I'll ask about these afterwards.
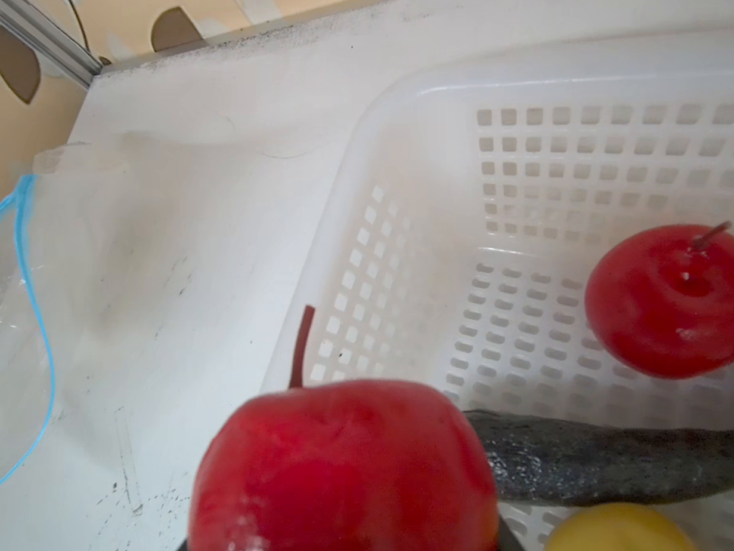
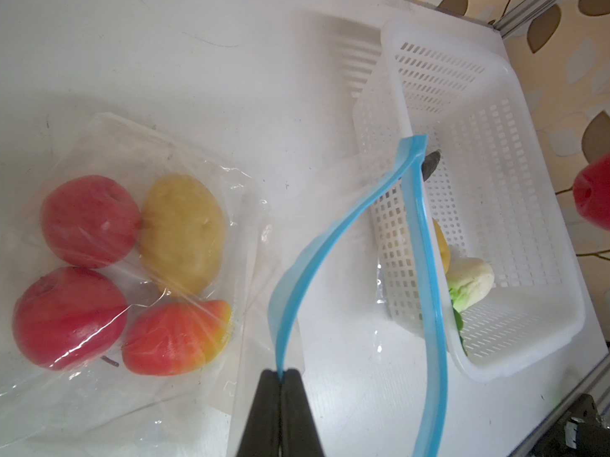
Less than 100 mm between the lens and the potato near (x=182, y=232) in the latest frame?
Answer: no
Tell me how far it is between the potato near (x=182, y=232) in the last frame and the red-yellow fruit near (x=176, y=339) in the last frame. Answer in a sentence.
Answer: The distance is about 74 mm.
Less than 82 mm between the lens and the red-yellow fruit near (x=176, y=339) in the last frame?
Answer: no
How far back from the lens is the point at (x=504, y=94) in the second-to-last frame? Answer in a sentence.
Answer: The depth is 175 mm.
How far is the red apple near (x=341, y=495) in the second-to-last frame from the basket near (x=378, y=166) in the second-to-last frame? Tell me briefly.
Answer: Straight line: 153 mm.
